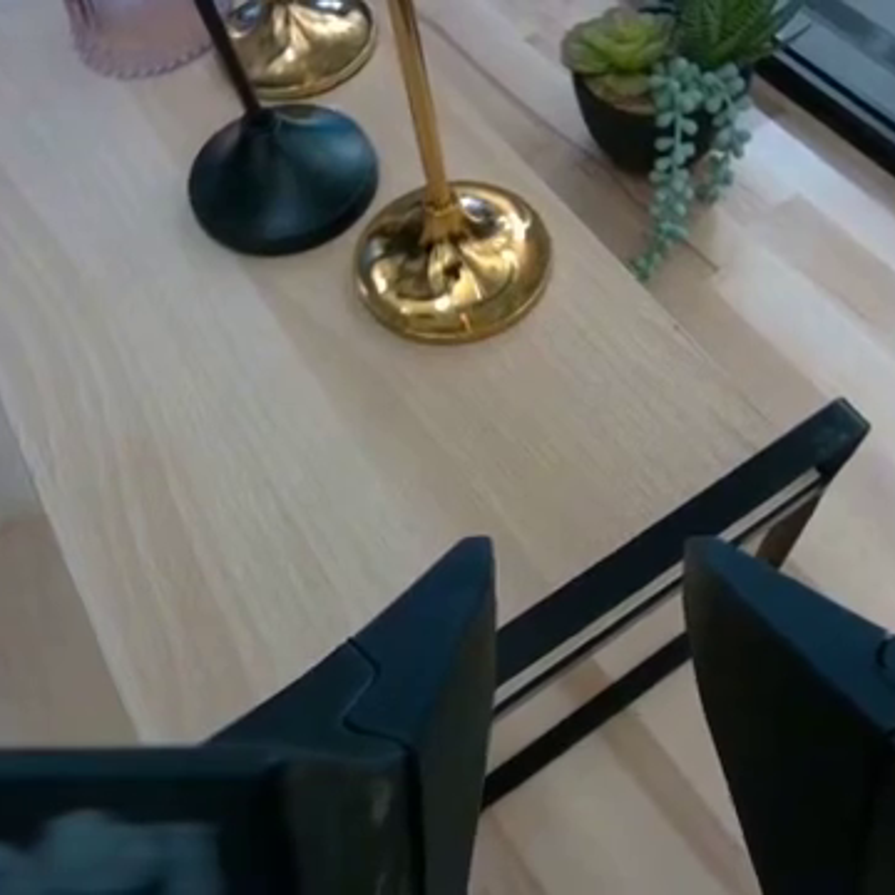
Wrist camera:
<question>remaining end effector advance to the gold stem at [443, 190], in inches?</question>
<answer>6.4 inches</answer>
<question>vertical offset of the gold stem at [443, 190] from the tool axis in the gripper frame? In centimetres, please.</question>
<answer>up: 4.1 centimetres</answer>
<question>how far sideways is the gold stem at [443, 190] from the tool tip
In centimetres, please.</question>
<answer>left: 3.7 centimetres</answer>
